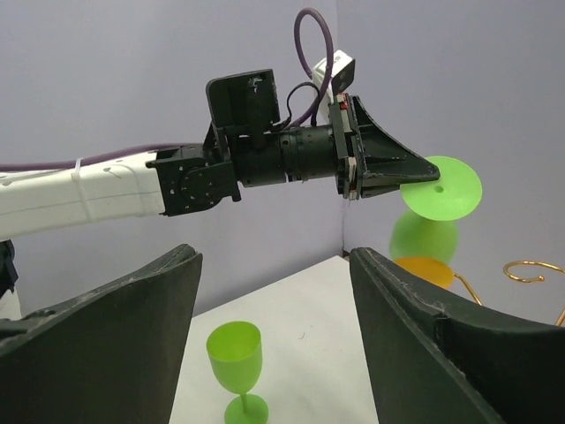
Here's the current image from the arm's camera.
distance camera pixel (76, 377)
In centimetres, please. Reply in plain English. Answer: The camera is separated from pixel (76, 377) by 6.2 cm.
distance camera pixel (109, 410)
In centimetres, please. Reply in plain English. Answer: The camera is separated from pixel (109, 410) by 7.5 cm.
distance camera pixel (544, 78)
In centimetres, please. Reply in plain English. Answer: The camera is separated from pixel (544, 78) by 50.7 cm.
distance camera pixel (466, 226)
In centimetres, please. Reply in plain English. Answer: The camera is separated from pixel (466, 226) by 69.3 cm.
distance camera pixel (40, 237)
In centimetres, please. Reply in plain English. Answer: The camera is separated from pixel (40, 237) by 63.4 cm.
